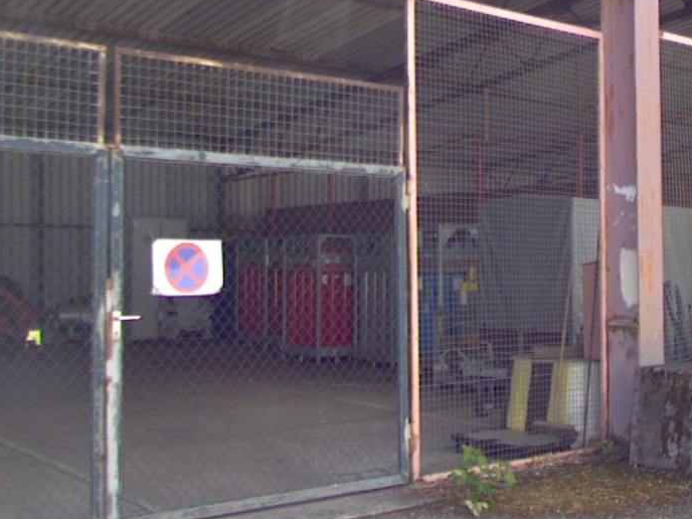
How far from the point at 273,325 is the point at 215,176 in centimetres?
476

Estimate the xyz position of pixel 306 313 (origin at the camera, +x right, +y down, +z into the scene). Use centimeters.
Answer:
(-58, 78, 1524)

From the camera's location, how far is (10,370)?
46.8 feet

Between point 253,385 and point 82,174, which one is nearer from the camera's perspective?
point 253,385

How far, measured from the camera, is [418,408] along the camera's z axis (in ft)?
33.0

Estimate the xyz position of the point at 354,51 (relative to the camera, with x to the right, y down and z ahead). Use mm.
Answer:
(142, -3244, 16180)

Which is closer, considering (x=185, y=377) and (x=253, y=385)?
(x=253, y=385)

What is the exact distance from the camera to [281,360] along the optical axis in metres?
15.4

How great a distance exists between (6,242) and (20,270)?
54cm

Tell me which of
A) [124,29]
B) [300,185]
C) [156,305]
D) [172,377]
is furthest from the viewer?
[300,185]

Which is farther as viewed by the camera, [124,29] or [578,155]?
[124,29]

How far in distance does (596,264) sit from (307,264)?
307 inches

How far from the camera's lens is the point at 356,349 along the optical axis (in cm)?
1477

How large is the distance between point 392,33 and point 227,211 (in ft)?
24.7

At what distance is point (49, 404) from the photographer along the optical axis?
35.2 ft

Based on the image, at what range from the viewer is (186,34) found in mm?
14848

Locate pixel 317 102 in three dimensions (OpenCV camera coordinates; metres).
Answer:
(-0.52, -2.79, 18.36)

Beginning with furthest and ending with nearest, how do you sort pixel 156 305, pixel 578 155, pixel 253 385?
pixel 156 305
pixel 253 385
pixel 578 155

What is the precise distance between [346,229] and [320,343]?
143 inches

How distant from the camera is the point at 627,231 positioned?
25.6 ft

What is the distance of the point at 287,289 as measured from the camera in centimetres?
1574

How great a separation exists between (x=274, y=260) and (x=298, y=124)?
4135 millimetres

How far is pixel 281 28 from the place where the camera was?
48.7ft
